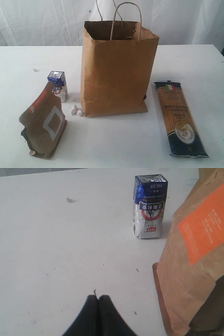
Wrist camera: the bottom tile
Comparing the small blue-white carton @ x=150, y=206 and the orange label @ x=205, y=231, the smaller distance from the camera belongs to the orange label.
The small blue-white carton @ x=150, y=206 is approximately 50 millimeters in width.
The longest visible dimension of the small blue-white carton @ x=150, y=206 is 105 millimeters.
